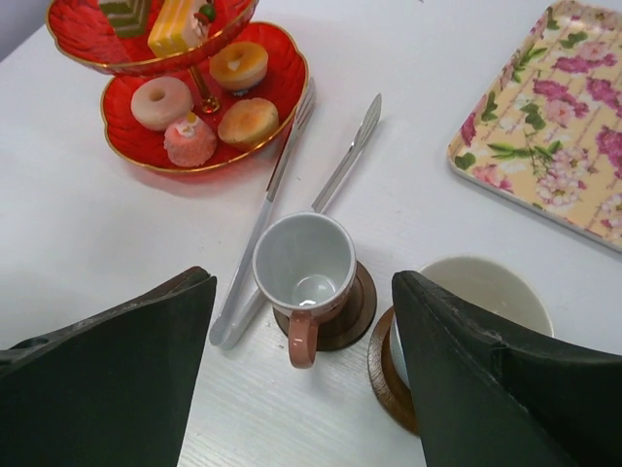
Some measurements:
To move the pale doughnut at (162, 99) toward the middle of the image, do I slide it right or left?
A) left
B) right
B) right
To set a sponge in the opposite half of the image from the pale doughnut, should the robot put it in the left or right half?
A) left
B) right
B) right
